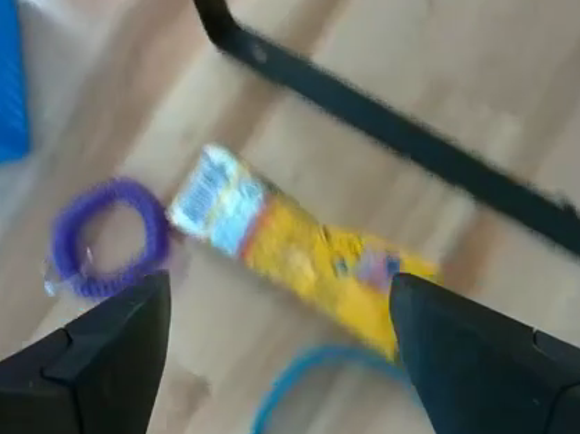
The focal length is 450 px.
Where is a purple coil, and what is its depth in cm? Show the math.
Location: (120, 190)
Edge pixels: (57, 272), (160, 204)
Size in the image = √((160 - 57)² + (272 - 204)²) = 123 px
True size ≈ 5.3 cm
Distance from the camera = focal length × true size / size in the image = 450 × 5.3 / 123 = 19.4 cm
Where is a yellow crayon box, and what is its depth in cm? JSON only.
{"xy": [336, 264], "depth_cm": 15.7}
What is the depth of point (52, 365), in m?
0.063
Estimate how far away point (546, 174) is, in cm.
16.8
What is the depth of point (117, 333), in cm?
7.4
